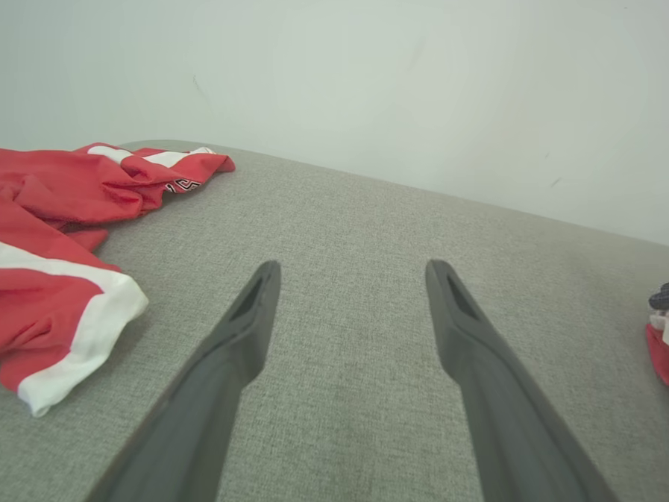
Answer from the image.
From where this photo was taken, how far away is pixel (503, 124) in cm?
Answer: About 52.9 centimeters.
Work out how far pixel (195, 277) is from the camera's viewpoint. Report lengths in cm.
Answer: About 23.2 centimeters.
Estimate the real-world distance between pixel (503, 124) and pixel (359, 447). Report lengths in cm.
Answer: About 52.2 centimeters.
